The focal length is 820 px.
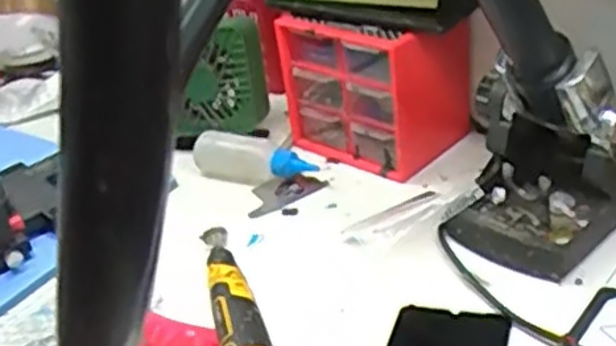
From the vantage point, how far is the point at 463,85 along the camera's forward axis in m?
0.667

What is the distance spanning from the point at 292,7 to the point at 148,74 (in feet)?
1.812

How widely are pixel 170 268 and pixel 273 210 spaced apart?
0.112 m

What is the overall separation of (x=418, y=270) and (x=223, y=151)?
0.721 feet

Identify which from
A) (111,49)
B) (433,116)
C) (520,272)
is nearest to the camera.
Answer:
(111,49)

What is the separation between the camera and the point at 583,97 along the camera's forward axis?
50.7 cm

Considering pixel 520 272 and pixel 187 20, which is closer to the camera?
pixel 187 20

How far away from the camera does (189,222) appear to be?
612 mm

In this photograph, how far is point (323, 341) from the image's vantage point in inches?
19.99

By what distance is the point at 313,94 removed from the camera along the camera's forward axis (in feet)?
2.272

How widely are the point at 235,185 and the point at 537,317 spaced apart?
282mm

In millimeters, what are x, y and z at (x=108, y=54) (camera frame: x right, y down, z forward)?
(-27, -16, 114)

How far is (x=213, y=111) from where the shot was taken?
2.402ft

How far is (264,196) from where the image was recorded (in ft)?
2.195

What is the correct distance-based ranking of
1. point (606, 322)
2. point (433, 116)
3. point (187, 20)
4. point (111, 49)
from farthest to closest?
point (433, 116), point (606, 322), point (187, 20), point (111, 49)

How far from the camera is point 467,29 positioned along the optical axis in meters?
0.642

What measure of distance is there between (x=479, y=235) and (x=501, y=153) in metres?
0.066

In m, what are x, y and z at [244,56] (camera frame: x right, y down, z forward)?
(-0.052, -0.096, 0.678)

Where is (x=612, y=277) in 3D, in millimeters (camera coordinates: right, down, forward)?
(199, 69, 527)

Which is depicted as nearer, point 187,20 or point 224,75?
point 187,20

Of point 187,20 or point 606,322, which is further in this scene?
point 606,322

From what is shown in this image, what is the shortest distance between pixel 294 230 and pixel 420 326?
0.147 metres

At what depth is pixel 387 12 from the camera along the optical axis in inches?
24.77
